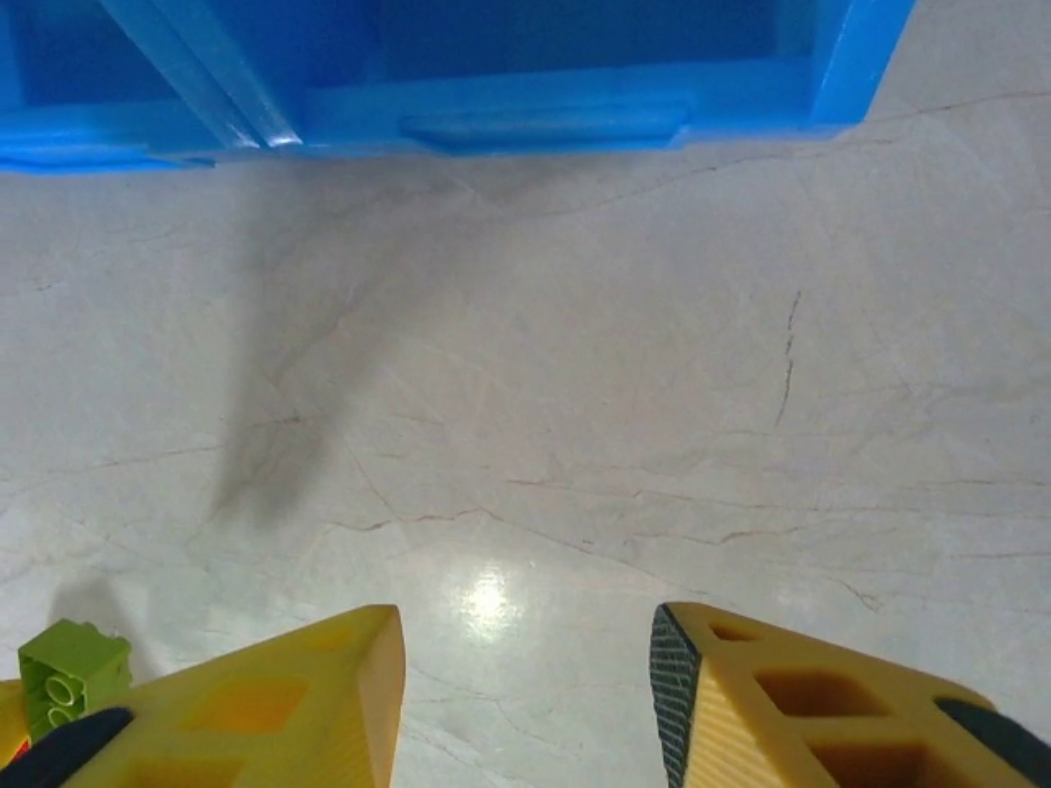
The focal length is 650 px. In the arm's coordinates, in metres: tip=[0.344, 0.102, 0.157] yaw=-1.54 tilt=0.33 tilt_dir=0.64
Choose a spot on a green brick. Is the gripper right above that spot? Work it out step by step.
Green brick: at (74, 670)
Spot straight below the gripper: (602, 418)
Offset right in the image ≈ -0.190 m
Offset up in the image ≈ -0.090 m
Image right, in the arm's axes = (cos(yaw), sin(yaw)) = (cos(-1.54), sin(-1.54)) = (0.031, -1.000)
Image up, in the arm's axes = (-sin(yaw), cos(yaw)) = (1.000, 0.031)
Move = offset right × image right + offset up × image up = -0.190 × (0.031, -1.000) + (-0.090) × (1.000, 0.031) = (-0.096, 0.187) m
Target = tip + move = (0.344, 0.102) + (-0.096, 0.187) = (0.248, 0.289) m
Distance to move = √((-0.096)² + 0.187²) = 0.210 m
Lined up (within 0.02 m)? 0.210 ≥ 0.02, so no
